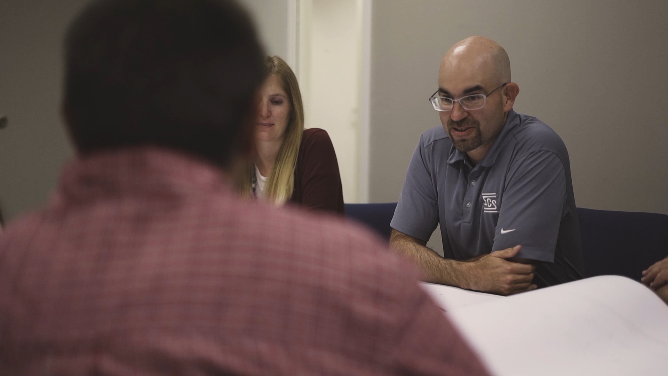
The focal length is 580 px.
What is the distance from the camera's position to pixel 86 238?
0.43 metres

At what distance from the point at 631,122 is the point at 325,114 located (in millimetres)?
1697

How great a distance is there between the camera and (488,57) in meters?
1.87

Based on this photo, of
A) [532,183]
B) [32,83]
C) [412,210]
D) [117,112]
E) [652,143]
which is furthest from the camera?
[32,83]

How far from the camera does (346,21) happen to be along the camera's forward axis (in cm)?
350

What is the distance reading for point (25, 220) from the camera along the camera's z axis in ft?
1.54

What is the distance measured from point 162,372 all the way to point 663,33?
286cm

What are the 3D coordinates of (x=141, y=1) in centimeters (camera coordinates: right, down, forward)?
(-15, -15, 47)

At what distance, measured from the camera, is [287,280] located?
43 centimetres

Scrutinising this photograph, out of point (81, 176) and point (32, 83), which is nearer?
point (81, 176)

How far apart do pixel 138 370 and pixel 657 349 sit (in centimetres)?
102

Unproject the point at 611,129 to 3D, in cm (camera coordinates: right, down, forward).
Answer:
(131, -28, 277)

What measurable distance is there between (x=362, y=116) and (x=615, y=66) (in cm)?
135

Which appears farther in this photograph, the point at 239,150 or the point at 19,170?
the point at 19,170

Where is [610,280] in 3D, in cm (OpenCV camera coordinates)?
(62, 21, 131)

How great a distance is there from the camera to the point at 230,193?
18.9 inches

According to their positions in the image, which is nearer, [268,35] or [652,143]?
[652,143]

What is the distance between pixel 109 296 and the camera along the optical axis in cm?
41

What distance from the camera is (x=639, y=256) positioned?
200 centimetres

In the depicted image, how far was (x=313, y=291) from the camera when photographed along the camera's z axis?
430 millimetres

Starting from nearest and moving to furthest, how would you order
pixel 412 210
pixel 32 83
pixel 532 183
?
pixel 532 183 < pixel 412 210 < pixel 32 83

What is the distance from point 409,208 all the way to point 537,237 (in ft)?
1.62

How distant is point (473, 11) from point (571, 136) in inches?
32.4
